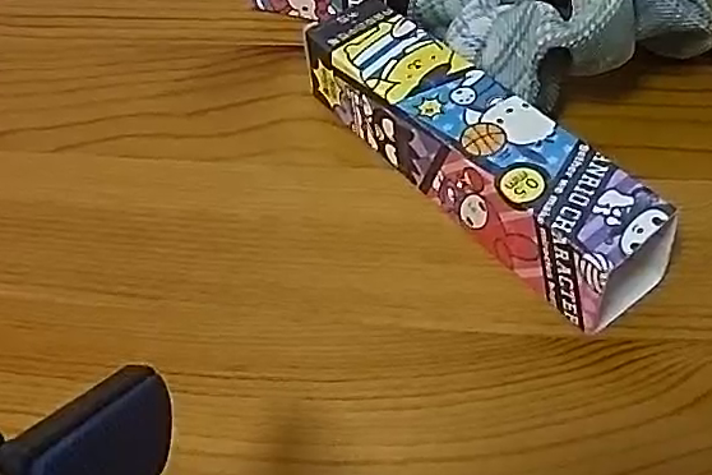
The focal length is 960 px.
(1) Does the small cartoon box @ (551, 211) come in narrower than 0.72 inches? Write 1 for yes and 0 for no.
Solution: 0
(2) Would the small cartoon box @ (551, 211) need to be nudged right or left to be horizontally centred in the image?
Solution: left
